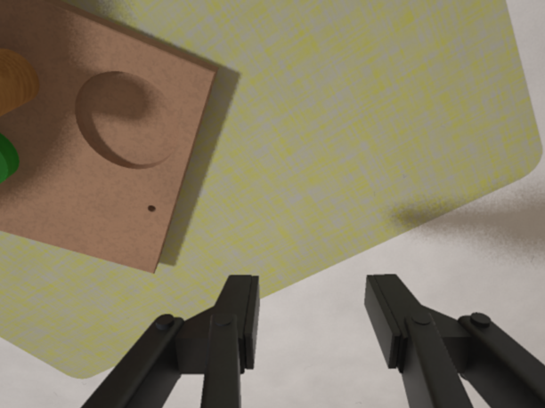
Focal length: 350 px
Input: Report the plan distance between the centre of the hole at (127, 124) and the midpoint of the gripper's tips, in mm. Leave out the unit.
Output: 83
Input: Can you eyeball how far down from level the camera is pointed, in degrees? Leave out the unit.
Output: 57
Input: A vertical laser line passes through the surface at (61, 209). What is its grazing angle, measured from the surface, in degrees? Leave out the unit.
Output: 90
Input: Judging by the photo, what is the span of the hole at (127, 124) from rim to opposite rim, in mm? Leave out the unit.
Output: 44
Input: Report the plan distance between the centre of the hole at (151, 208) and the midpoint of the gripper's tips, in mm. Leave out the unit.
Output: 75
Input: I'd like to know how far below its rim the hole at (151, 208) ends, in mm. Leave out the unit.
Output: 3
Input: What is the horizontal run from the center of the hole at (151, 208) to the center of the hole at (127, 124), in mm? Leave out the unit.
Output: 44
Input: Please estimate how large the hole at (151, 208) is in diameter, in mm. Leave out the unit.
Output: 4
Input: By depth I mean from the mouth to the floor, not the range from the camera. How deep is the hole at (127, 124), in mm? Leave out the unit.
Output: 5
